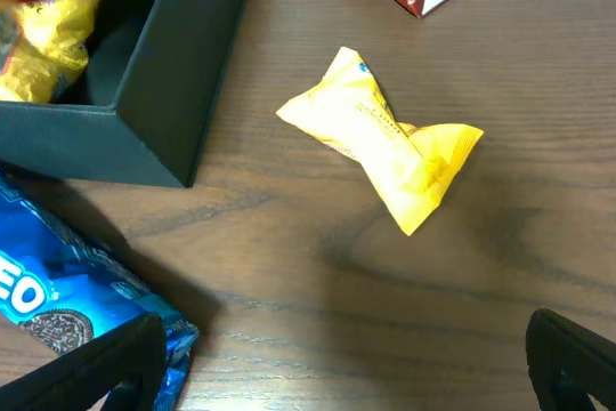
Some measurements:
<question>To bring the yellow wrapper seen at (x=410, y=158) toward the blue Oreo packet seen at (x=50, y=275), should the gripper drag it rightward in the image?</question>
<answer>no</answer>
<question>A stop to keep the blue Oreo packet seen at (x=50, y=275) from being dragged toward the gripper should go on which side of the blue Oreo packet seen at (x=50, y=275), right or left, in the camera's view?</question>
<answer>right</answer>
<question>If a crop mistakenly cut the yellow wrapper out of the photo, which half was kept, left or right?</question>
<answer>left</answer>
